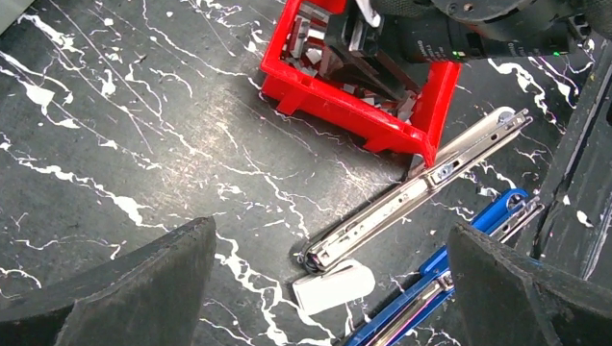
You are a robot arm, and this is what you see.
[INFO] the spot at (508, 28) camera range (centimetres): 19.8
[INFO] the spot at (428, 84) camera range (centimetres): 39.5
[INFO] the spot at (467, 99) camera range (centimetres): 43.8
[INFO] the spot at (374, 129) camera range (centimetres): 34.4
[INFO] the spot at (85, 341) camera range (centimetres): 7.6
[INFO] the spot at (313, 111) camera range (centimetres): 36.8
